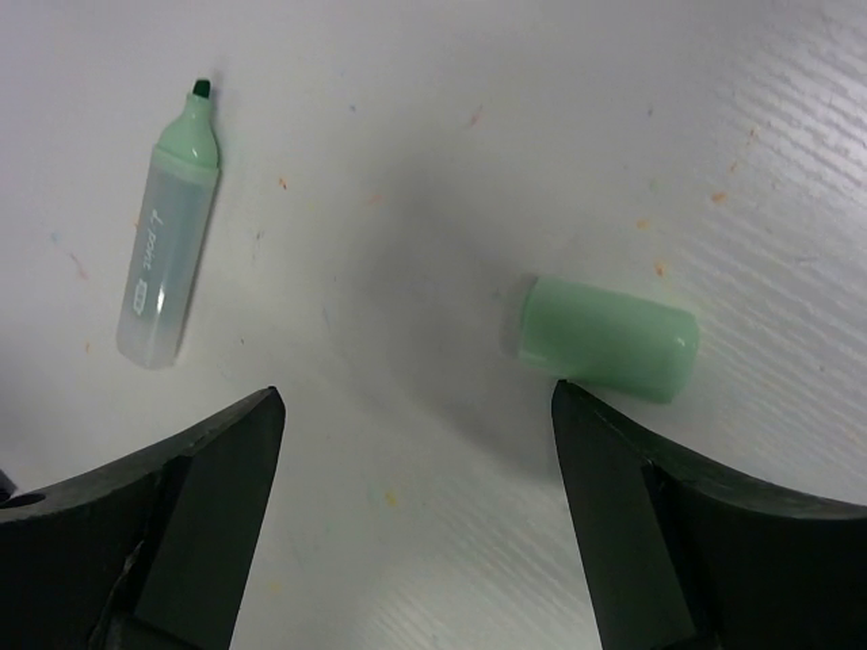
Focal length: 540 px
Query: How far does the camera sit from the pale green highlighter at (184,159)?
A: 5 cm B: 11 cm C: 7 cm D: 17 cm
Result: D
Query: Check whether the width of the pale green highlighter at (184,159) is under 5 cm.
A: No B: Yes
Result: B
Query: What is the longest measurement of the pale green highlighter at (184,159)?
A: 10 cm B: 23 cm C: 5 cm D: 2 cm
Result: A
